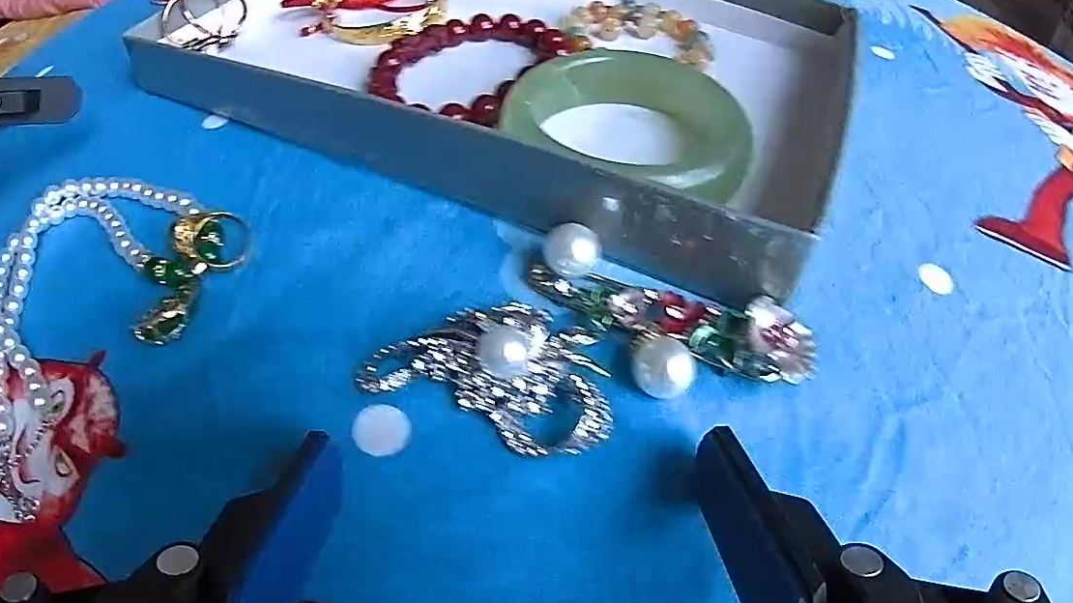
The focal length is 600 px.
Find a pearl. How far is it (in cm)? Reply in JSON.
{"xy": [659, 362], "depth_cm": 12.8}
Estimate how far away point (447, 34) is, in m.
0.229
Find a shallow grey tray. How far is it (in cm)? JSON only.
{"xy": [718, 253], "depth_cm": 13.8}
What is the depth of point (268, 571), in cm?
7.7
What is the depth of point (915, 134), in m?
0.205
